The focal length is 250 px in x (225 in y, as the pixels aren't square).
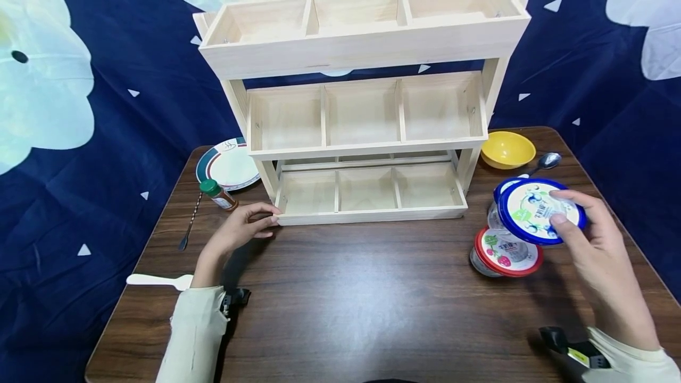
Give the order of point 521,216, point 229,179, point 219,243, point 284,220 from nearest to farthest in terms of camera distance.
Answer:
point 521,216 < point 219,243 < point 284,220 < point 229,179

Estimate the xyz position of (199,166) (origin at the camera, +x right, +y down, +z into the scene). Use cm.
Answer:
(-39.9, -7.2, 66.7)

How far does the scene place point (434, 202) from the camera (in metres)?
0.567

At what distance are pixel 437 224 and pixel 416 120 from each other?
0.809ft

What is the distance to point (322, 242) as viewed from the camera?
53.0 centimetres

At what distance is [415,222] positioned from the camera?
545 millimetres

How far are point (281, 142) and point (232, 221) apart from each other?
7.20 inches

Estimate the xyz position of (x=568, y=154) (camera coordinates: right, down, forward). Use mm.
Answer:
(540, -100, 617)

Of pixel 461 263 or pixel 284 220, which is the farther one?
pixel 284 220

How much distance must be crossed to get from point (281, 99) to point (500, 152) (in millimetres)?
512

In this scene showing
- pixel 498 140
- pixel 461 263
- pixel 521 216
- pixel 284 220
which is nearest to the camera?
pixel 521 216

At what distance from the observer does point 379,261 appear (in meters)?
0.500

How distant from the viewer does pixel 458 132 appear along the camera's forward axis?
17.52 inches

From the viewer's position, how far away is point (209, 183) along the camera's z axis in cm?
52.5

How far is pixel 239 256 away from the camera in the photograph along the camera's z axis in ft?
1.726

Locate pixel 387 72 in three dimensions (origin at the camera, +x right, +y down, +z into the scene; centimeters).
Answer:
(7.8, -26.9, 51.5)

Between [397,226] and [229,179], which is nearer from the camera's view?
[397,226]

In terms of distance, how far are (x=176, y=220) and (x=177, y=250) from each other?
0.293 feet

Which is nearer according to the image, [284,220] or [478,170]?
[284,220]

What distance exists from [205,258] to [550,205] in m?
0.515

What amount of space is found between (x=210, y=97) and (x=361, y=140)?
437 millimetres

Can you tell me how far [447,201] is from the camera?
567 mm

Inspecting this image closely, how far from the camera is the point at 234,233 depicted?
0.438 m
